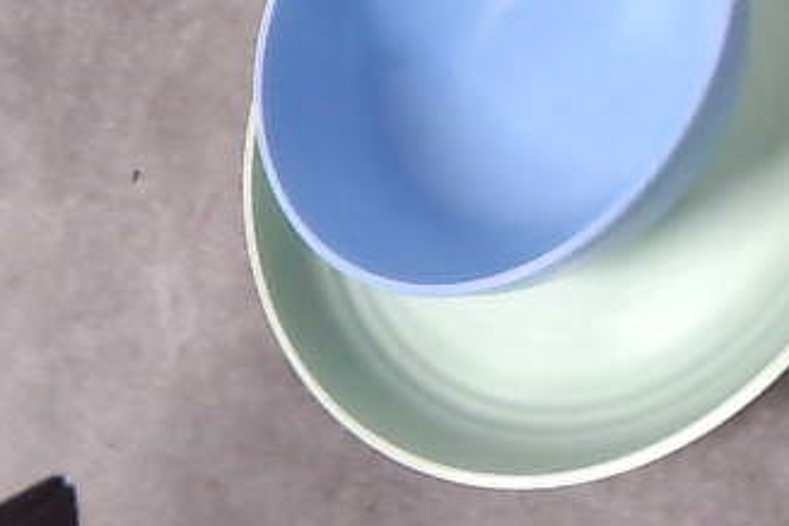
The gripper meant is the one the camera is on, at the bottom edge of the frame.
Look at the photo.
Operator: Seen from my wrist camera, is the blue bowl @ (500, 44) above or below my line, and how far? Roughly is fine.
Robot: Up by 1 centimeter.
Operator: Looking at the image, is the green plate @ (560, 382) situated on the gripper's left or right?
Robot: Right.
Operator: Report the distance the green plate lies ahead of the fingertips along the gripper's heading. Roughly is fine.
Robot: Approx. 16 centimeters.
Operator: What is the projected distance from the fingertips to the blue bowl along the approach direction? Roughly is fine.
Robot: Approx. 22 centimeters.
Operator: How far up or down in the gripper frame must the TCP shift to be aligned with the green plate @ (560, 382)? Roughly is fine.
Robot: The gripper should go 7 centimeters down.
